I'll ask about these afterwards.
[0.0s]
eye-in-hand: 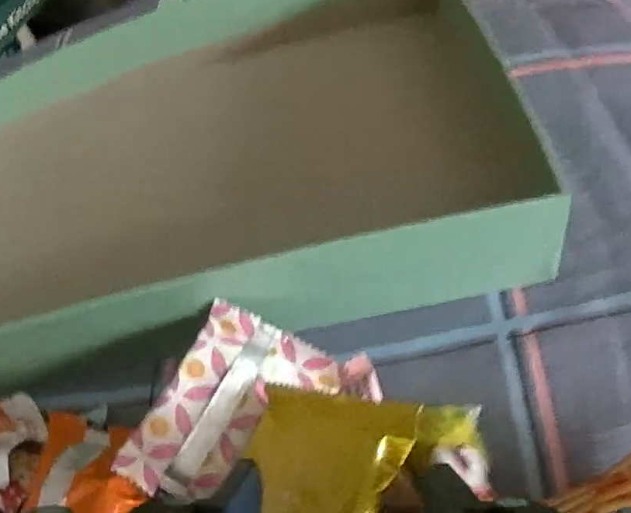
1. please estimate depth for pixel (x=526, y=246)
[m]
approximately 0.225 m
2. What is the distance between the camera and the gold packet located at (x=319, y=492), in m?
approximately 0.170 m
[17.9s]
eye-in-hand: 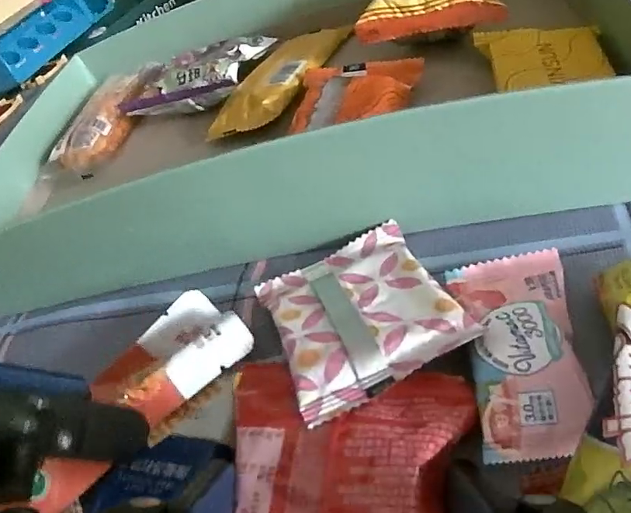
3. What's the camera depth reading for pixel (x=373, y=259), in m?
approximately 0.212 m
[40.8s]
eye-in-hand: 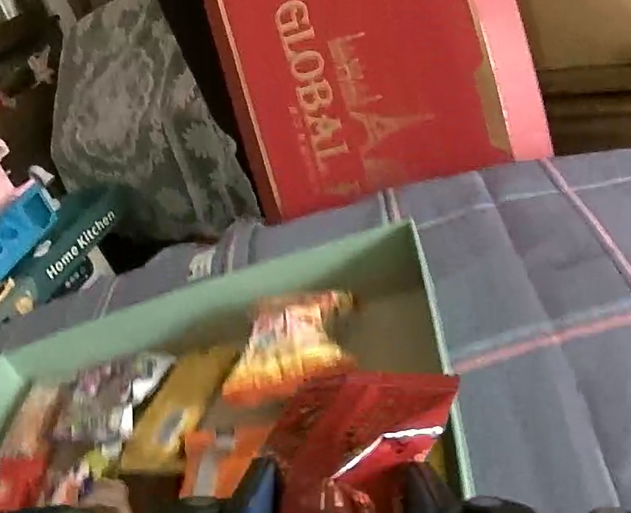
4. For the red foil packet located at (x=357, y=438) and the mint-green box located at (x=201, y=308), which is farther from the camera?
the mint-green box
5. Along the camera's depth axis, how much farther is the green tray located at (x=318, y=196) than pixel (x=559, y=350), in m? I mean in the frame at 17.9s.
approximately 0.063 m
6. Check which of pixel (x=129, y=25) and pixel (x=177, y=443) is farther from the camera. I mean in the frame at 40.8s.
pixel (x=129, y=25)
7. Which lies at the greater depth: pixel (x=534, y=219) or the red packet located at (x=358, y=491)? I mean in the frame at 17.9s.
pixel (x=534, y=219)
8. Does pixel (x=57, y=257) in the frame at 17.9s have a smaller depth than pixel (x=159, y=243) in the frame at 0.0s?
yes
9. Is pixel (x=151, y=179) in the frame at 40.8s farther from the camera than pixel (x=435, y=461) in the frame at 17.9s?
yes
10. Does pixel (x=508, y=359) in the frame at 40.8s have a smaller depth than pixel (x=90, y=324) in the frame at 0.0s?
no
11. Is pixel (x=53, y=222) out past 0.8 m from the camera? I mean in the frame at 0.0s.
no
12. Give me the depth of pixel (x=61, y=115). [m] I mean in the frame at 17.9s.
approximately 0.417 m
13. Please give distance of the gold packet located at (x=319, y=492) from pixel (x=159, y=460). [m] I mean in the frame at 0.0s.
approximately 0.065 m
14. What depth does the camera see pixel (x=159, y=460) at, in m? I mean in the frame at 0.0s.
approximately 0.198 m
